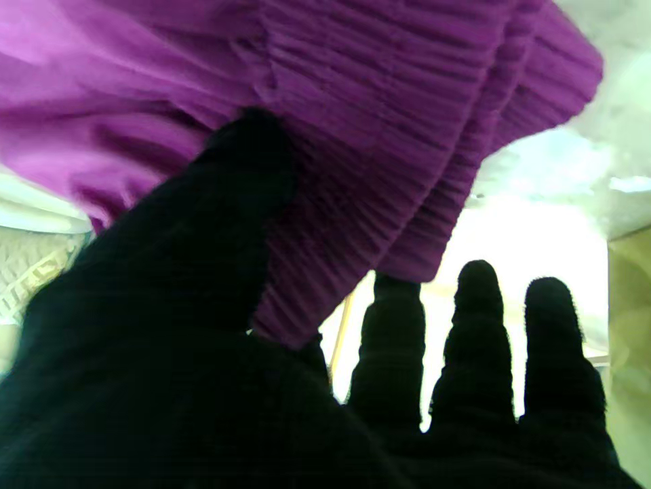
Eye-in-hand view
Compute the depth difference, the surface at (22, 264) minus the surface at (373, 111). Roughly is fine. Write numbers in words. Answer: Five hundred ninety-seven millimetres
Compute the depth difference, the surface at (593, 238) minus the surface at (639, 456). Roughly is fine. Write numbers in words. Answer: Thirty-eight millimetres
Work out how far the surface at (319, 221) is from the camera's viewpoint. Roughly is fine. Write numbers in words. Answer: One hundred eight millimetres
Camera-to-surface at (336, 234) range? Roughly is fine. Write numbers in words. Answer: One hundred eight millimetres
